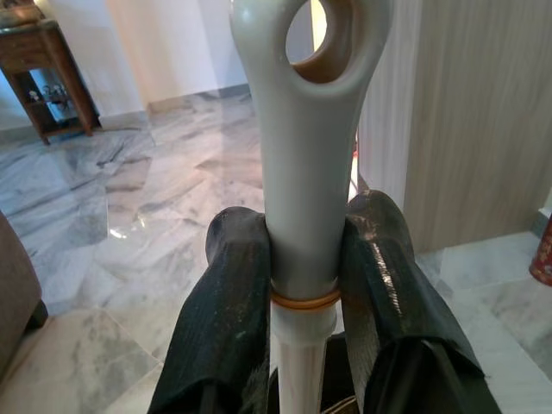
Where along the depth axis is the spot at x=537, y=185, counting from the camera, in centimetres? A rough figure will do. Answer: Roughly 107 centimetres.
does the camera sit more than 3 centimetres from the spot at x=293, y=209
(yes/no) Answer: Yes.
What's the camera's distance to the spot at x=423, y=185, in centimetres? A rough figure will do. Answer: Roughly 102 centimetres.
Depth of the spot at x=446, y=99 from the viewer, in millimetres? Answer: Roughly 880 millimetres.
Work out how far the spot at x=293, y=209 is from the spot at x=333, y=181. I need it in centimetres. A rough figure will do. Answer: Roughly 1 centimetre.
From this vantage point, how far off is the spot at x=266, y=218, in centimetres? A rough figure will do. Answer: Roughly 9 centimetres.
